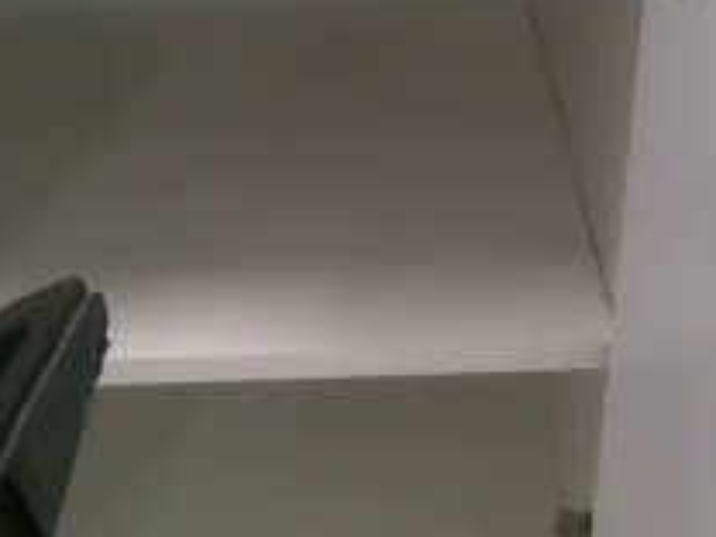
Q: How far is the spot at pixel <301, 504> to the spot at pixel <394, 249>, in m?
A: 0.263
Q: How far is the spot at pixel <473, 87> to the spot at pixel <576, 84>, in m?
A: 0.098
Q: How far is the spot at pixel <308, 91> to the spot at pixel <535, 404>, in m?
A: 0.285
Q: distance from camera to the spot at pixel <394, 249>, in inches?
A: 24.0
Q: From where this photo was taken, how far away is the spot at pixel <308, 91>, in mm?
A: 741
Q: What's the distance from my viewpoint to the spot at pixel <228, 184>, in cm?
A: 66.9
